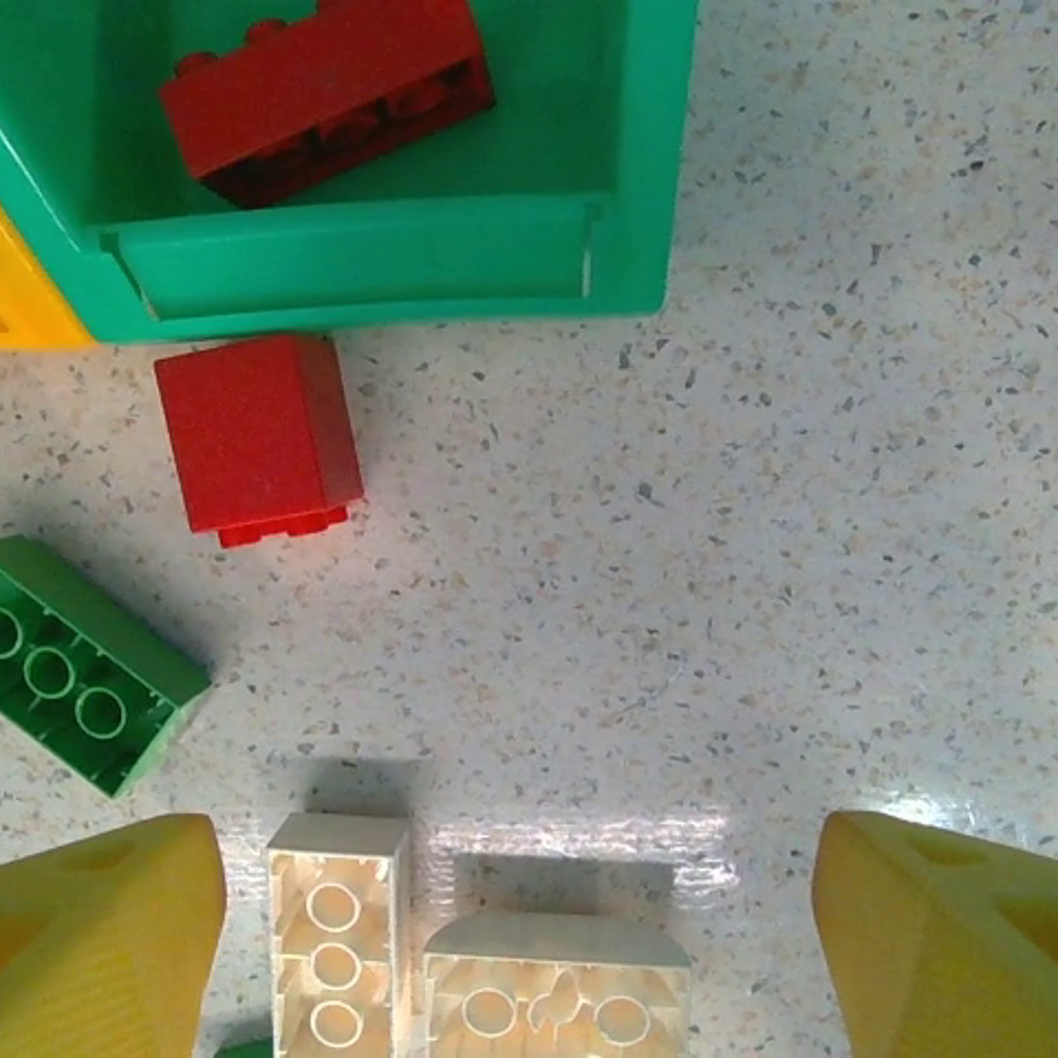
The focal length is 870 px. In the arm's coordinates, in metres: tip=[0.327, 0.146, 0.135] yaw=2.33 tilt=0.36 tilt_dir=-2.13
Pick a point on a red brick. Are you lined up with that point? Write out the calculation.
Red brick: pixel (325, 89)
Where the gripper would land: (561, 623)
Gap right in the image ≈ -0.044 m
Gap up in the image ≈ 0.115 m
Image right, in the arm's axes = (cos(yaw), sin(yaw)) = (cos(2.33), sin(2.33)) = (-0.688, 0.725)
Image up, in the arm's axes = (-sin(yaw), cos(yaw)) = (-0.725, -0.688)
Move = gap right · image right + gap up · image up = -0.044 · (-0.688, 0.725) + 0.115 · (-0.725, -0.688) = (-0.053, -0.111) m
Goal = tip + move = (0.327, 0.146) + (-0.053, -0.111) = (0.274, 0.035) m
Distance to move = √((-0.053)² + (-0.111)²) = 0.123 m
Lined up (within 0.02 m)? 0.123 ≥ 0.02, so no
